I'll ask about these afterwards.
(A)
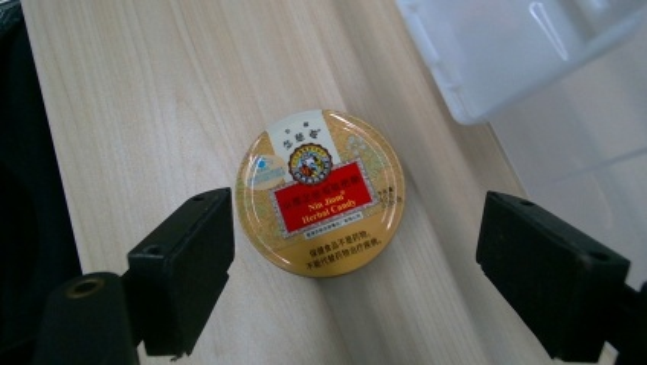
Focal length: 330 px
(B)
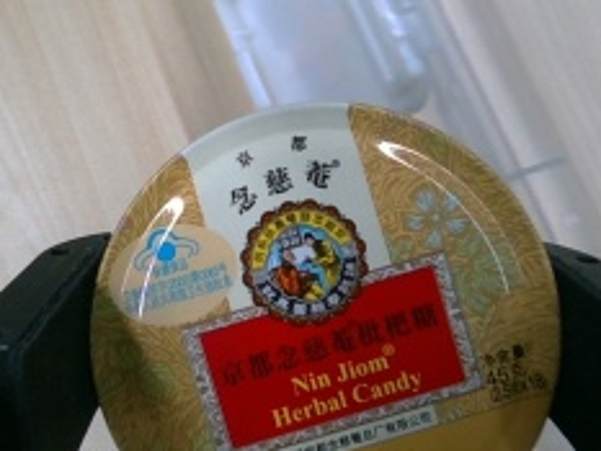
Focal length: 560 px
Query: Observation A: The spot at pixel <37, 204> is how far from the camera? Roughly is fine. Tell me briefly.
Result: Estimated at 21 cm.
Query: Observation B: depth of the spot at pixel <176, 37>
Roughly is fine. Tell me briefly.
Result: It's 23 cm away.
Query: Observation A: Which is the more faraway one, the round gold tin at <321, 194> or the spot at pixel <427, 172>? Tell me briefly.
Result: It would be the spot at pixel <427, 172>.
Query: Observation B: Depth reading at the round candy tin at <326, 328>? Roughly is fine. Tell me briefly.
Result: That's 8 cm.
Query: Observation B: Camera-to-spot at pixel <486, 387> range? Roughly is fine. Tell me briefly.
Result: Somewhere near 8 cm.
